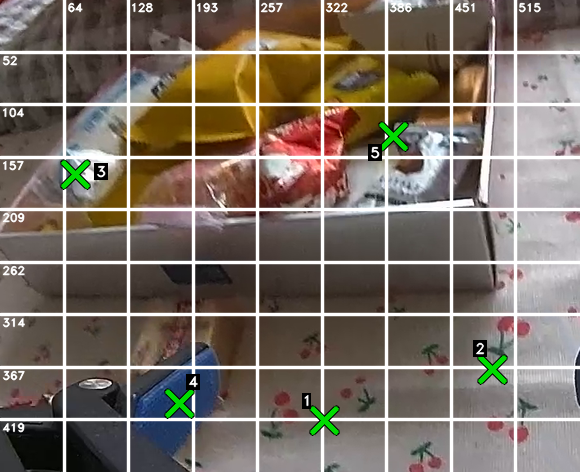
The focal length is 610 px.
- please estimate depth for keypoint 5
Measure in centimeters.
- around 29.0 cm
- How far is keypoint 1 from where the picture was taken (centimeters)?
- around 21.2 cm
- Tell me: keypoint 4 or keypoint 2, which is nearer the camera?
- keypoint 4
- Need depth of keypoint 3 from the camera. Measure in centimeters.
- around 27.9 cm
